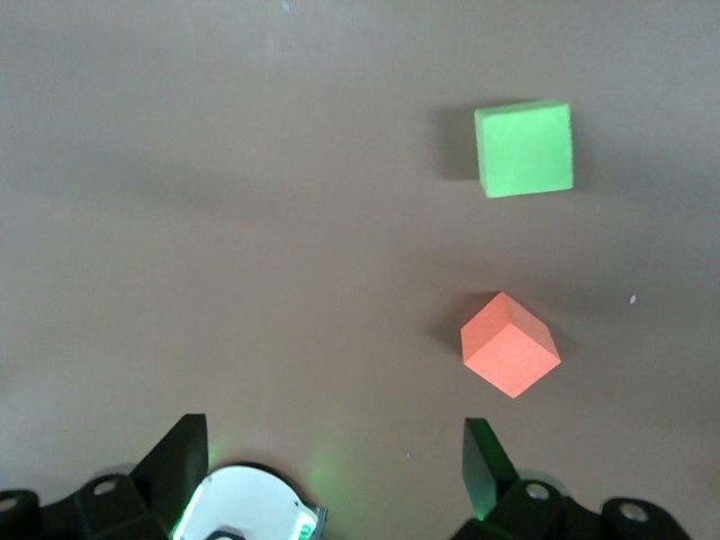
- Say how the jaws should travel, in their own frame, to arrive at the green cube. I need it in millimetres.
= 123 to the right, 146 up and 154 forward
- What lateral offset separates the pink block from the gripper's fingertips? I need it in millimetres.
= 138 to the right
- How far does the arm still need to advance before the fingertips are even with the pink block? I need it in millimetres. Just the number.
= 219
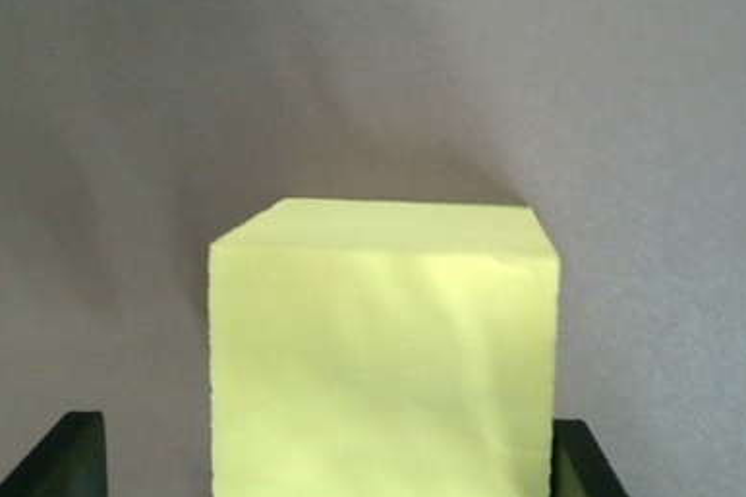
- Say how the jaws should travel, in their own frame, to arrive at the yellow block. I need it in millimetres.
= 12 to the right, 36 up and 28 back
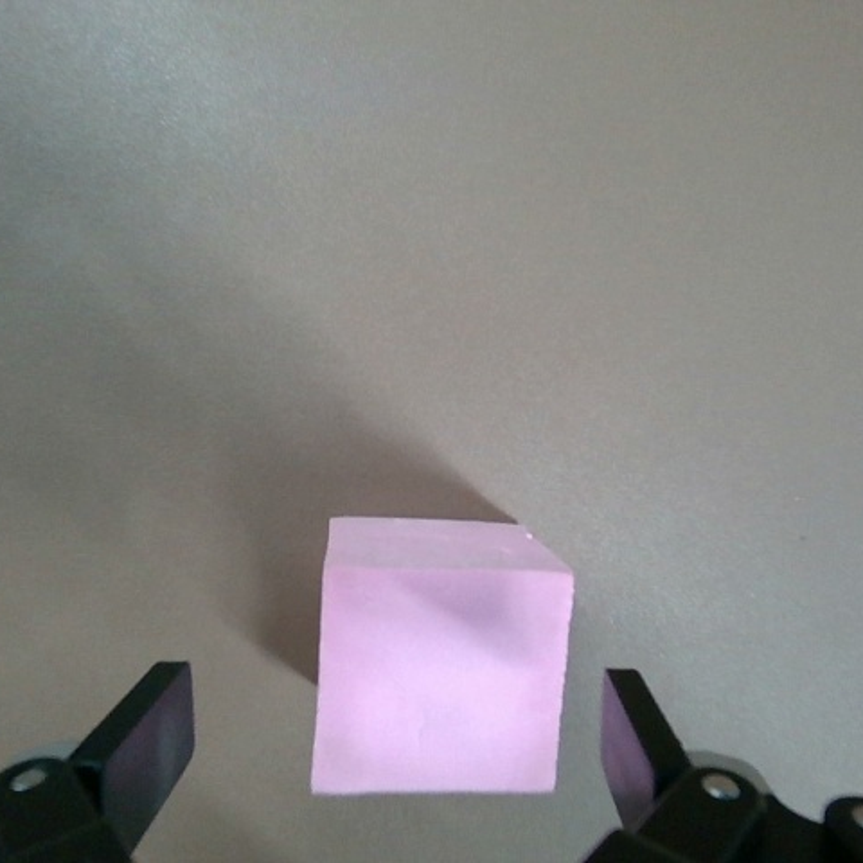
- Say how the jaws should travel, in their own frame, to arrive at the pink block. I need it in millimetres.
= 11 to the right, 20 up and 4 forward
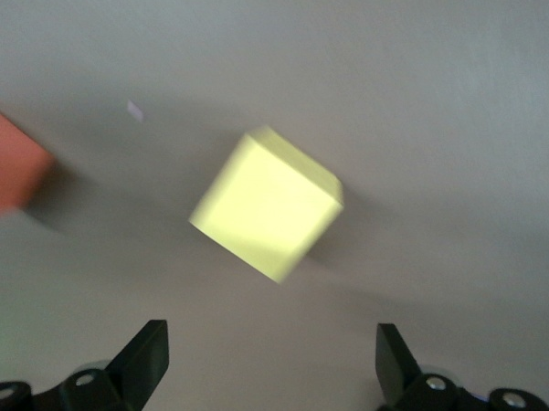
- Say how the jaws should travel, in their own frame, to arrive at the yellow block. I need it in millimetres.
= 2 to the left, 63 up and 38 forward
